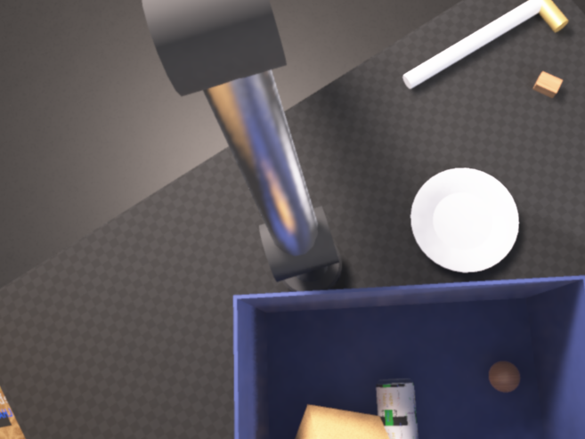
Input: Find the distance between the ball @ [504, 376] and the camera.
A. 45.3 cm
B. 75.2 cm
Output: B. 75.2 cm
Input: depth of the plate @ [464, 220]
A. 85.0 cm
B. 48.6 cm
C. 27.7 cm
Output: A. 85.0 cm
Input: Compute the depth of the block @ [548, 85] in camera coordinates.
A. 40.6 cm
B. 87.2 cm
C. 187.1 cm
D. 401.6 cm
Output: B. 87.2 cm
Input: What is the depth value of the hammer @ [488, 36]?
A. 185.0 cm
B. 89.8 cm
Output: B. 89.8 cm
Input: In terms of depth, which comes first from the camera: the spot at [113, 77] or the spot at [454, 197]?
A. the spot at [113, 77]
B. the spot at [454, 197]
Output: B. the spot at [454, 197]
Input: Let me know whether the spot at [142, 152] is farther from the camera than 200 cm.
A. No
B. Yes
Output: A. No
Input: The spot at [362, 150] is how far from the camera?
A. 89.9 cm
B. 55.4 cm
Output: A. 89.9 cm
Input: Which is closer to where the photo was taken from, the spot at [270, 221] or the spot at [484, 168]?
A. the spot at [484, 168]
B. the spot at [270, 221]
Output: B. the spot at [270, 221]
